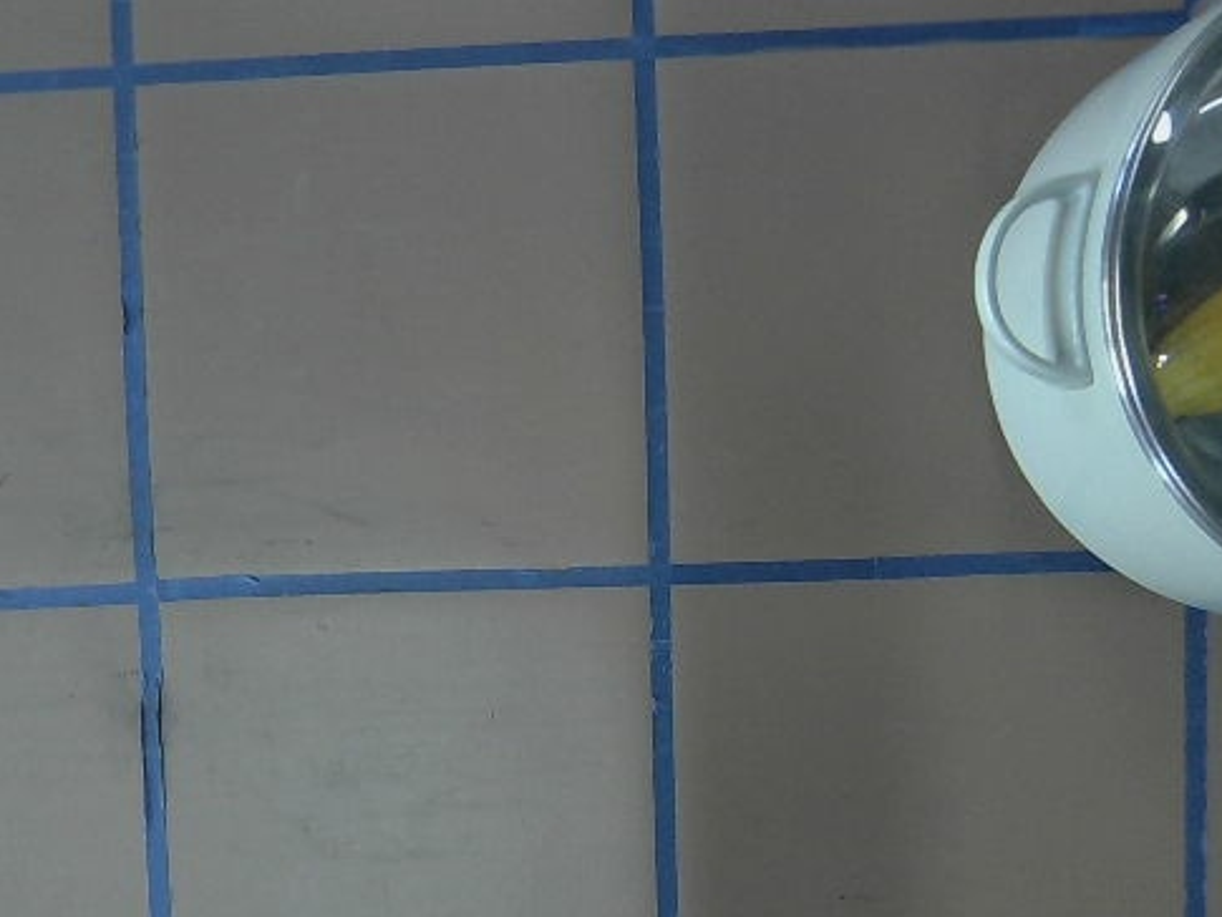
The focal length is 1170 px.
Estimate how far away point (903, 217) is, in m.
0.52
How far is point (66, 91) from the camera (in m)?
0.54
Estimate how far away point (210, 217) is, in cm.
53.5
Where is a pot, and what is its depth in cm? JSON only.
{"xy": [1077, 432], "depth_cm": 42.3}
